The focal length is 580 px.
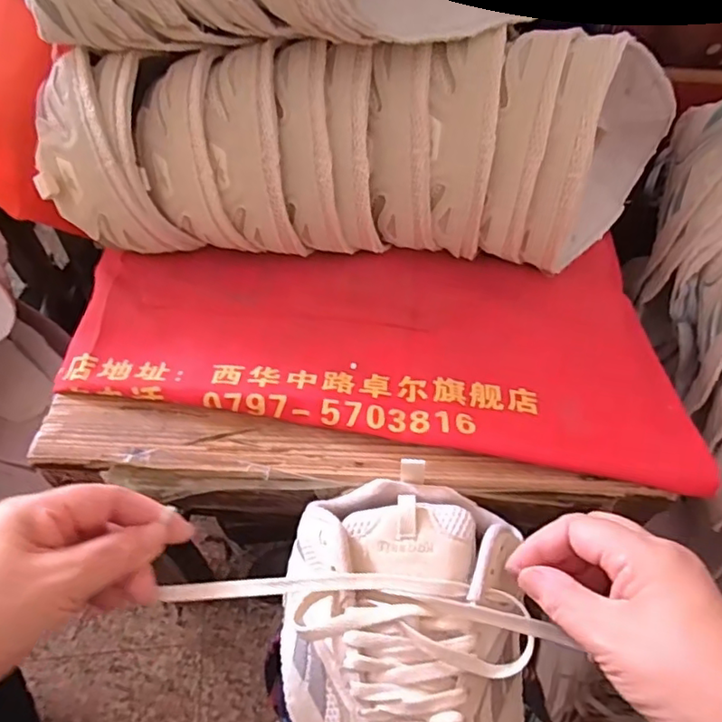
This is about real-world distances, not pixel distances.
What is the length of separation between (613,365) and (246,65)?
1.096 ft

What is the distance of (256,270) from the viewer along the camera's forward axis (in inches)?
18.96

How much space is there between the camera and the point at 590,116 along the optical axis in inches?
14.43

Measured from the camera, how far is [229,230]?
441mm

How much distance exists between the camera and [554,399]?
0.417 metres

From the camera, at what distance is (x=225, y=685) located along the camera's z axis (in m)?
0.735

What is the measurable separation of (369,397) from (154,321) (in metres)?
0.177

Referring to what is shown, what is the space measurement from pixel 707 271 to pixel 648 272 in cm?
6.9

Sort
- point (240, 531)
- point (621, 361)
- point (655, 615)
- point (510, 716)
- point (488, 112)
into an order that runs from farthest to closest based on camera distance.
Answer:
point (240, 531)
point (621, 361)
point (488, 112)
point (510, 716)
point (655, 615)

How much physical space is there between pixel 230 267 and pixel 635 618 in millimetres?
375

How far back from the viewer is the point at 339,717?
0.318 m

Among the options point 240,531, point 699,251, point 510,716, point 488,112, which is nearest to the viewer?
point 510,716

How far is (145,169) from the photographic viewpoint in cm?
42.0

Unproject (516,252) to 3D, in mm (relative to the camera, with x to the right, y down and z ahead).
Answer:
(119, -83, 447)

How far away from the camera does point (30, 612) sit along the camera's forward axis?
0.825 feet

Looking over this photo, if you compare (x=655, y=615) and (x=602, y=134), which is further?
(x=602, y=134)

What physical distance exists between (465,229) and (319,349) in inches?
5.54

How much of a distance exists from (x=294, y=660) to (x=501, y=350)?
0.255 m

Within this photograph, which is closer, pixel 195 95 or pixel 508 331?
pixel 195 95

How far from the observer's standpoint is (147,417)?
406 millimetres

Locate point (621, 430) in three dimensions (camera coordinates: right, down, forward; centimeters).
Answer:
(18.0, 4.8, 40.4)

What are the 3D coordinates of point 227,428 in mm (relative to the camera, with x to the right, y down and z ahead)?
(-92, 46, 401)

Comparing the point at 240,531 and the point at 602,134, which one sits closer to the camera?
the point at 602,134
